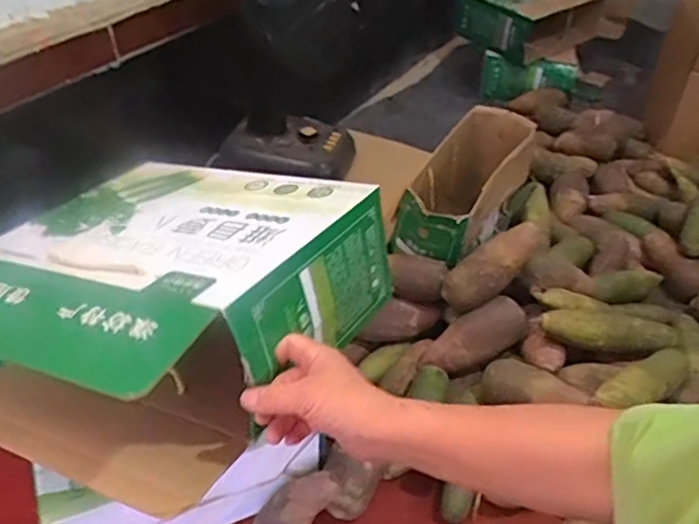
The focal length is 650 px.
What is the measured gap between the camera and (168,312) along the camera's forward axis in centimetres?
50.6

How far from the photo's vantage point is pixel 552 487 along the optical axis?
1.430 feet

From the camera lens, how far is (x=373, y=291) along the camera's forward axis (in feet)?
2.290

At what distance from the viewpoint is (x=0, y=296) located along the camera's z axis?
591mm

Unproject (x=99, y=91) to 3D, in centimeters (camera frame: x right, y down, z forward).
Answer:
(-49.7, -33.9, 128.5)

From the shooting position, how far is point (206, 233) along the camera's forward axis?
62.4 centimetres

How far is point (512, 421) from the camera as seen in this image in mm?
454

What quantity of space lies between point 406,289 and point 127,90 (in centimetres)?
70.3

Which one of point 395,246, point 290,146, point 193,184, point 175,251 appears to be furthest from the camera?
point 290,146

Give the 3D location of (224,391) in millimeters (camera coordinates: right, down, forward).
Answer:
(-117, 122, 607)

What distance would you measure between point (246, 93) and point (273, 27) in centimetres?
24.2

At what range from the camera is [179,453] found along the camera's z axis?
1.830ft

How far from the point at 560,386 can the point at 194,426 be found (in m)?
0.543

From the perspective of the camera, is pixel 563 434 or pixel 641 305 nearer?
pixel 563 434

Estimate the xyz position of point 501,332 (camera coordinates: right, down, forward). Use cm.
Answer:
(23.2, 10.8, 98.6)

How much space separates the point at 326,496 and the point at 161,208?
41.7 cm

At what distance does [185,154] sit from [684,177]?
117.6 cm

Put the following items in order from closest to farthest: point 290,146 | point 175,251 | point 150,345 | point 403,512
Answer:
point 150,345 < point 175,251 < point 403,512 < point 290,146

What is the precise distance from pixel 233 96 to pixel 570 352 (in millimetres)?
803

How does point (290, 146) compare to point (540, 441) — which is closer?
point (540, 441)

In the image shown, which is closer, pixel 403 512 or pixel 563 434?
pixel 563 434

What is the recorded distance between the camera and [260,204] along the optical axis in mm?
681

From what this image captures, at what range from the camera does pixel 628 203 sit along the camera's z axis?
4.851ft
